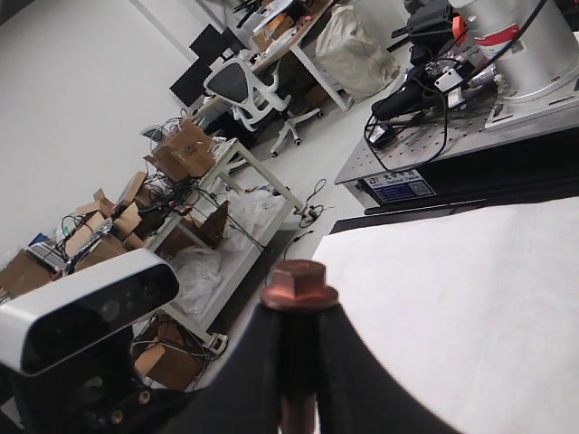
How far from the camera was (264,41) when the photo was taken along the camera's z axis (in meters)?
3.736

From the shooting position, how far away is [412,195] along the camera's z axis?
0.764 m

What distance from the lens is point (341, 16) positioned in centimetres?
316.3

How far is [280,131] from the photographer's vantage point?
4270 mm

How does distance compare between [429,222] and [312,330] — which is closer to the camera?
[312,330]

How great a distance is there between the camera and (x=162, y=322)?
8.168 feet

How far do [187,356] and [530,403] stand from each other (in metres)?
2.182

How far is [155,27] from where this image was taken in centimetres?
419.9

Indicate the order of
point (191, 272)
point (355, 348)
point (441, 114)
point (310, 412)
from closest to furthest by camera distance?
point (355, 348) → point (310, 412) → point (441, 114) → point (191, 272)

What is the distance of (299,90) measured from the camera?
3974 millimetres

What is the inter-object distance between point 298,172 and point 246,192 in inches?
17.80

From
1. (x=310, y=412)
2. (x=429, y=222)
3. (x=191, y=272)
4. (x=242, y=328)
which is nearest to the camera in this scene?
(x=310, y=412)

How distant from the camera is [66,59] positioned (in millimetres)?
3776

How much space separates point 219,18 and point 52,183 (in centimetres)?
213.0

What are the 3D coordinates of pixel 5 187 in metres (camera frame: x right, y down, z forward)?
(-2.216, -0.079, 3.446)

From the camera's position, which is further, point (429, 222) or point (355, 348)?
point (429, 222)

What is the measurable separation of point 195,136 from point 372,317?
207.6 centimetres

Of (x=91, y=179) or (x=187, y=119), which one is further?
(x=91, y=179)

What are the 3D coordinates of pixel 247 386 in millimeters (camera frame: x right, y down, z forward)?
(-8, 33, 79)

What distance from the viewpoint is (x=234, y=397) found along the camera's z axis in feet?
0.248

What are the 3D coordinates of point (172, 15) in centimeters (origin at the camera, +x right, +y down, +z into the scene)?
(-116.9, -174.8, 429.5)

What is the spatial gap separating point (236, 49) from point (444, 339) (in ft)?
13.688

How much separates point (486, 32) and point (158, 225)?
2.147 meters
